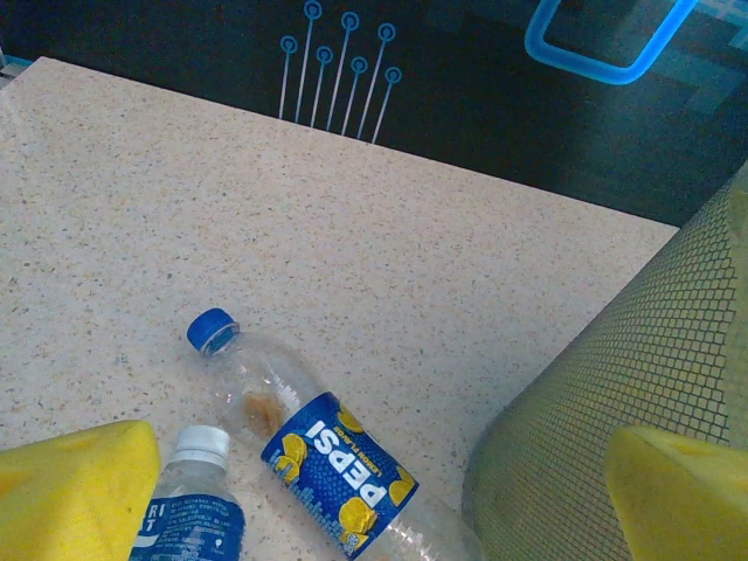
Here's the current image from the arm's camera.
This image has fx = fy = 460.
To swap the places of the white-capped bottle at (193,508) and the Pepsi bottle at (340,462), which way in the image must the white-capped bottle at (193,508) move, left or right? right
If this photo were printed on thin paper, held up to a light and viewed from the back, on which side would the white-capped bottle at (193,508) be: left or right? right
